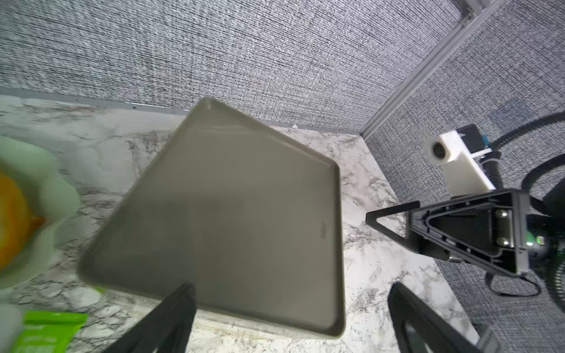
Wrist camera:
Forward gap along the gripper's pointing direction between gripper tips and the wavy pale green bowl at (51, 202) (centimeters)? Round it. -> 16 cm
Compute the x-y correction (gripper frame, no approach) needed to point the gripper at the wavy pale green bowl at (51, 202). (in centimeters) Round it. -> 31 cm left and 6 cm down
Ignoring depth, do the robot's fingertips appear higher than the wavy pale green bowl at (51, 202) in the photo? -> no
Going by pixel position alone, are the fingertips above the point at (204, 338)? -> yes
